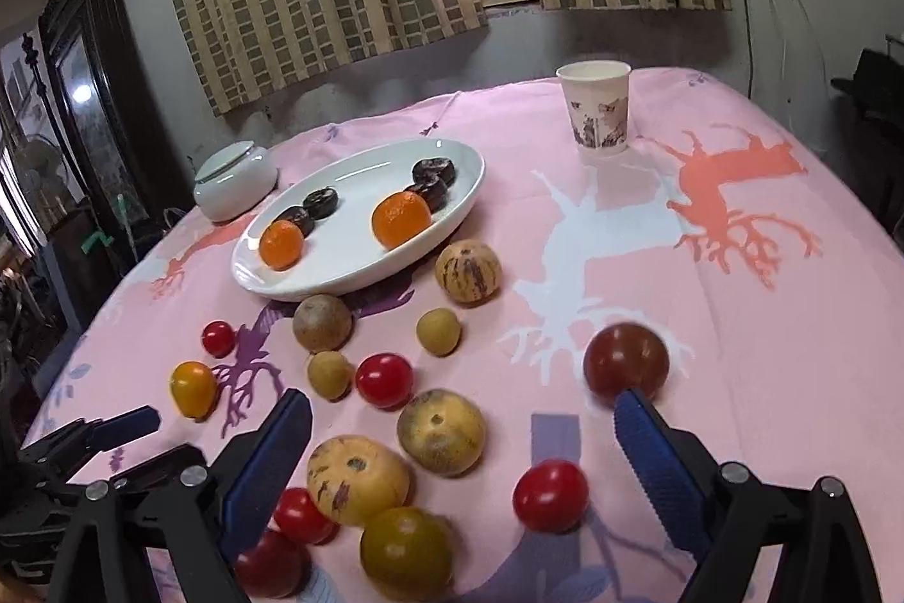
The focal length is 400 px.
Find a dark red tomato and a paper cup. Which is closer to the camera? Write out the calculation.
Dark red tomato: at (383, 381), depth: about 19.9 cm
Paper cup: at (593, 86), depth: about 30.4 cm
Compare the depths: 19.9 < 30.4
Answer: dark red tomato
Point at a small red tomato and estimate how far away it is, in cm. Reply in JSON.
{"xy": [551, 494], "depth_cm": 13.1}
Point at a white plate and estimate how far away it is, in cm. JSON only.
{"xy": [343, 256], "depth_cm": 33.0}
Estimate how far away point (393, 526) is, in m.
0.126
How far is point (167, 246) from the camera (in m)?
0.496
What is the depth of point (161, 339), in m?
0.321
